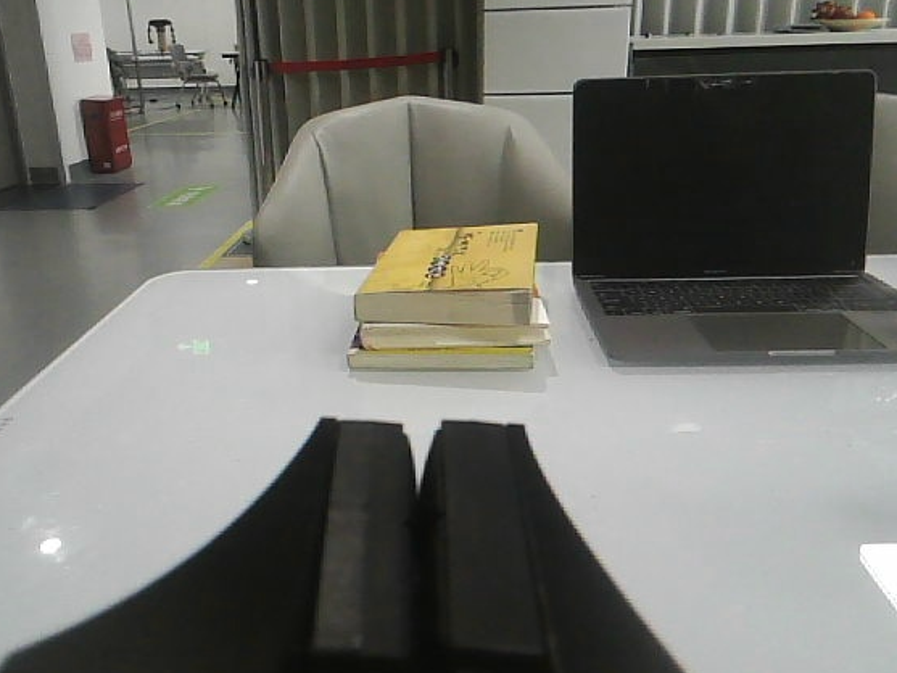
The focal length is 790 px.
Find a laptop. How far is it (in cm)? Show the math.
Pixel: (722, 185)
Opposite edges: (574, 222), (867, 215)
Apparent size = sqrt((867 - 574)^2 + (222 - 215)^2) = 293 px
Real size: about 29.0 cm
Depth = focal length * real size / apparent size = 790 * 29.0 / 293 = 78.2 cm
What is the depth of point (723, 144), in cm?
79.4
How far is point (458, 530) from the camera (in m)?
0.086
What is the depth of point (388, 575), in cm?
8.1
